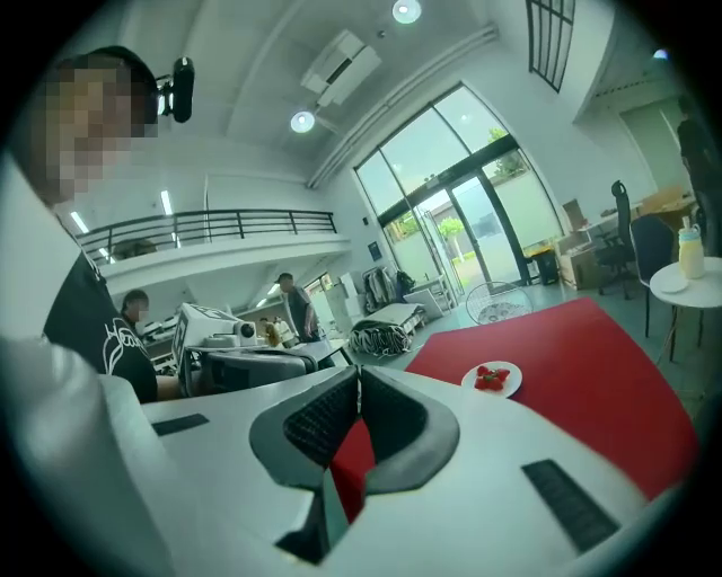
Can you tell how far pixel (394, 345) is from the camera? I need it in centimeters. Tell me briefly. The distance from the camera to pixel (394, 345) is 238.6 cm.
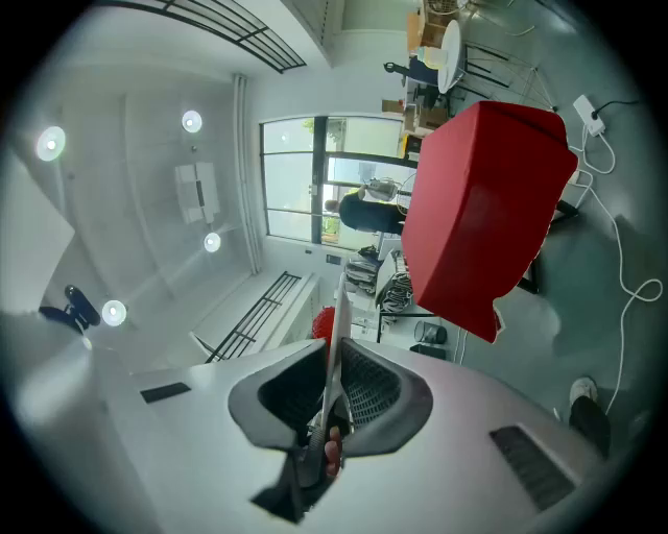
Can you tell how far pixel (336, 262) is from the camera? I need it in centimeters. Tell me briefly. The distance from the camera to pixel (336, 262) is 447.9 cm.
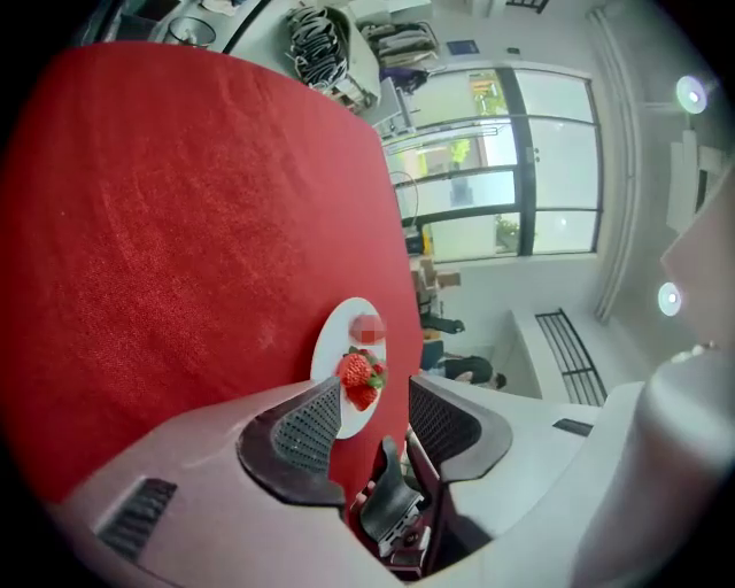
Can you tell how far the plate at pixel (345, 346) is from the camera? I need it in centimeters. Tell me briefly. The distance from the camera to the plate at pixel (345, 346) is 16.1 cm.
